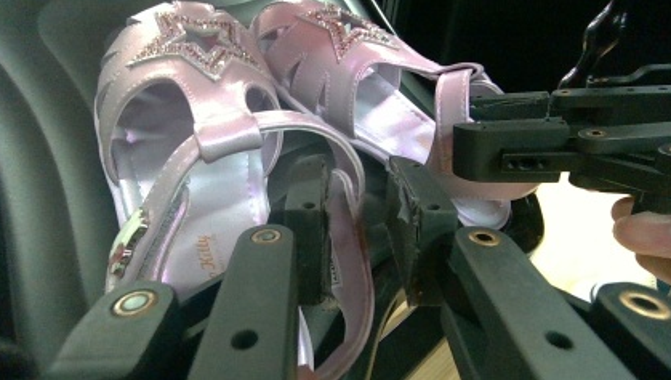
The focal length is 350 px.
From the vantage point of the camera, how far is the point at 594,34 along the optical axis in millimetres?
172

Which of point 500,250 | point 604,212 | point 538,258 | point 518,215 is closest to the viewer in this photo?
point 500,250

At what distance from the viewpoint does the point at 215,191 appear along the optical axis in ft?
0.422

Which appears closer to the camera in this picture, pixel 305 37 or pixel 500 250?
pixel 500 250

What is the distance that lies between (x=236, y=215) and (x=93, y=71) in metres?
0.106

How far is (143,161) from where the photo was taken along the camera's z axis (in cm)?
13.6

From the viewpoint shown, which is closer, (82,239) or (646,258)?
(82,239)

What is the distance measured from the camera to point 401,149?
17.4 cm

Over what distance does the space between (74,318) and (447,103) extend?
0.161 m

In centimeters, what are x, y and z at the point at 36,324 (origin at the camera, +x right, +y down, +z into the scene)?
(-9.4, 4.2, 10.8)

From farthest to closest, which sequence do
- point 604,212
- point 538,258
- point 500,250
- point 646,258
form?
point 604,212 → point 538,258 → point 646,258 → point 500,250

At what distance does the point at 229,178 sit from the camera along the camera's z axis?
5.33 inches

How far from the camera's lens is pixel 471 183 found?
0.165m

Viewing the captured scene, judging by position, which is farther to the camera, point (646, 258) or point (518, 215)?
point (518, 215)

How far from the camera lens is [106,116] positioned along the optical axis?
0.407ft

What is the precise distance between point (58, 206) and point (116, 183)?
23 millimetres

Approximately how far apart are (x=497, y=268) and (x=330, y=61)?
132mm

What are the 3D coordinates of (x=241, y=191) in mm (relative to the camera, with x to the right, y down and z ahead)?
(-37, 1, 135)

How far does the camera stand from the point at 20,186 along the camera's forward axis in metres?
0.126

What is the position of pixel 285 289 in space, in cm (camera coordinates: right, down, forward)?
(-0.9, 1.8, 6.2)

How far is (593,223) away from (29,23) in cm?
49.5

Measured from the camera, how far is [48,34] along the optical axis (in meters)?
0.162

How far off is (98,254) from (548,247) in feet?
1.218
